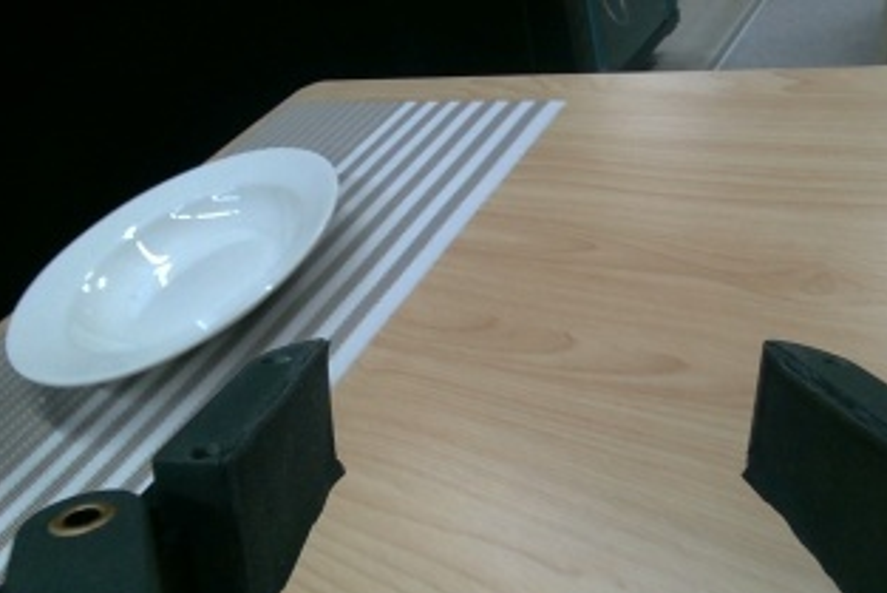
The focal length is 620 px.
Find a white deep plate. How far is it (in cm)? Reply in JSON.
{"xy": [168, 262], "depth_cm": 41.7}
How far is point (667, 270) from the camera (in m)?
0.289
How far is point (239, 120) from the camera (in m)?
1.256
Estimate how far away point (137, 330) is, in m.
0.374
